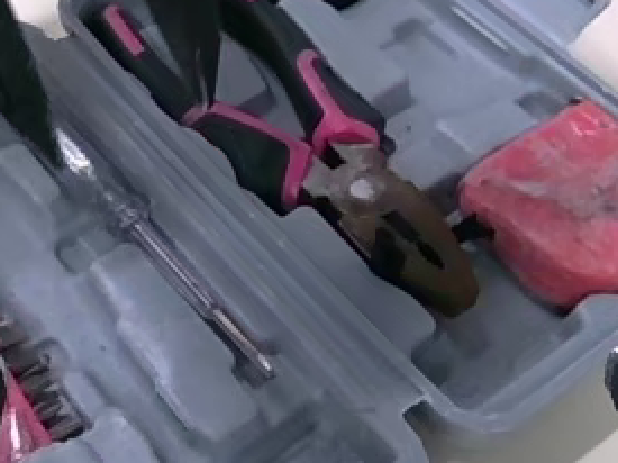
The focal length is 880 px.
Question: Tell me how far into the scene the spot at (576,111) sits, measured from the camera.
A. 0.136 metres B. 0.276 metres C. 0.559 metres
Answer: B. 0.276 metres

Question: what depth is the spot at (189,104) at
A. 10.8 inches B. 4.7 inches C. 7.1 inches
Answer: A. 10.8 inches

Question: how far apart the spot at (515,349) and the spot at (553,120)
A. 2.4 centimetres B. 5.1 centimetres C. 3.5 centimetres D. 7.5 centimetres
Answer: D. 7.5 centimetres

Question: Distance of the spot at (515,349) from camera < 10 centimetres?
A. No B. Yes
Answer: A. No

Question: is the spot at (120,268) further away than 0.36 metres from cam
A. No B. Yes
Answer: A. No

